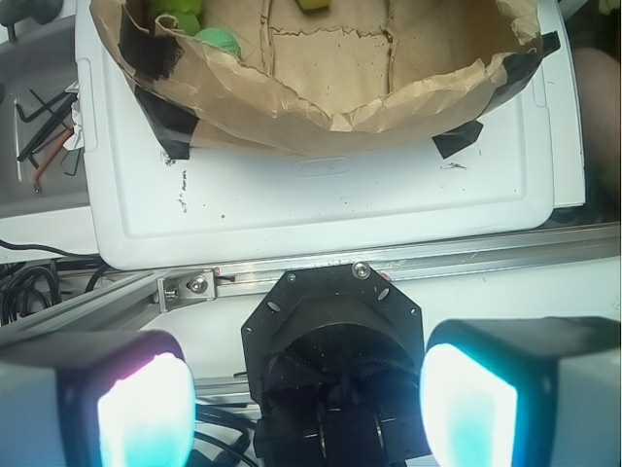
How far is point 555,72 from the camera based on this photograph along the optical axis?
25.6 cm

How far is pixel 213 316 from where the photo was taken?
286 mm

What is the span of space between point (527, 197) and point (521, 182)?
0.53 inches

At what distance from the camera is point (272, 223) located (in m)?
0.276

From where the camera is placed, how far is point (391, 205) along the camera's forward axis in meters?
0.269

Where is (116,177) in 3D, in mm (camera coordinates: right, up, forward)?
(-159, 53, 278)

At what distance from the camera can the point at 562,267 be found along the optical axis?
26.6 cm

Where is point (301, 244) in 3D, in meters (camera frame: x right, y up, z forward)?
(0.005, -0.006, 0.274)

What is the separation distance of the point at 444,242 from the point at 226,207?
0.189m

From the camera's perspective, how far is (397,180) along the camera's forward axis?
0.879 feet

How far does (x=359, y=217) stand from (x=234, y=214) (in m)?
0.106

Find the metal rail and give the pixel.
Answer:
[194,283]

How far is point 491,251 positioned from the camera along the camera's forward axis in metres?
0.273

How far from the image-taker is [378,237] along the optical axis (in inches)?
10.65

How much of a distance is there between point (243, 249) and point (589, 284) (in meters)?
0.310
